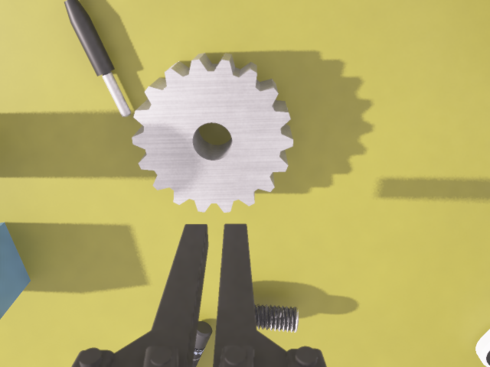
The forward distance from the fingertips along the approach axis to the gear at (203, 159) is 1 inch.
Right now, the spot at pixel (125, 303) is 4 inches from the gripper tips.
Lining up the fingers on the plug at (95, 51) means moving them 2 inches left and 2 inches up.
The end effector points straight at the spot at pixel (99, 59) after shifting 2 inches left and 2 inches up.
